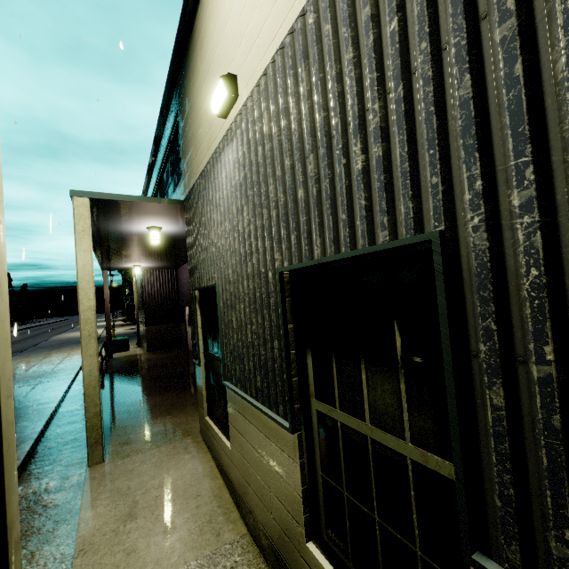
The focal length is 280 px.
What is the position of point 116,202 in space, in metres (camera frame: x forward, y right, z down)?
(5.67, -3.36, -1.64)

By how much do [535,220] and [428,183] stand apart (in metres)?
0.49

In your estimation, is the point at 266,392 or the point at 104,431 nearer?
the point at 266,392

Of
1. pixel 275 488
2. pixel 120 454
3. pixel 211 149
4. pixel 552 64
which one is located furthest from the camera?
pixel 120 454

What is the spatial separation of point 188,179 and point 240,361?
3887 millimetres

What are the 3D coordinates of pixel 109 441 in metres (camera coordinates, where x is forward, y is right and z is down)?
(5.99, -3.68, 3.30)

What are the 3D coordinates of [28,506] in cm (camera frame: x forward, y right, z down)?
(474, -426, 370)

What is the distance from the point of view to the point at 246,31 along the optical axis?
308 centimetres

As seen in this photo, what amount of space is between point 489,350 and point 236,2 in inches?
171

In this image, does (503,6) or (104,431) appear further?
(104,431)

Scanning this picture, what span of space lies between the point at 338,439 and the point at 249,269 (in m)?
1.97

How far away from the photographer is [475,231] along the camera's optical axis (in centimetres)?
125

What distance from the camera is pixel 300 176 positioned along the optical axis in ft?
7.77

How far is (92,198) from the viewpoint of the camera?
5391mm

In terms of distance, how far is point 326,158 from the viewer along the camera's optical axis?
2.07 metres

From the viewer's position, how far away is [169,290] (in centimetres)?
1764

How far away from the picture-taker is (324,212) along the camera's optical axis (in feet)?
6.95

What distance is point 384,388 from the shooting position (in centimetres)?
192

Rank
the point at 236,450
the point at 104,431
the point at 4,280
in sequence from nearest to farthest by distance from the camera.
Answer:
the point at 4,280, the point at 236,450, the point at 104,431

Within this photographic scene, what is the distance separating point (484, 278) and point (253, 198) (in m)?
2.45

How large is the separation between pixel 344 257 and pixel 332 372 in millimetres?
1038

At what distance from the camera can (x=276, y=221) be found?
9.04 ft

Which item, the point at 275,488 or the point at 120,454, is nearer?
the point at 275,488
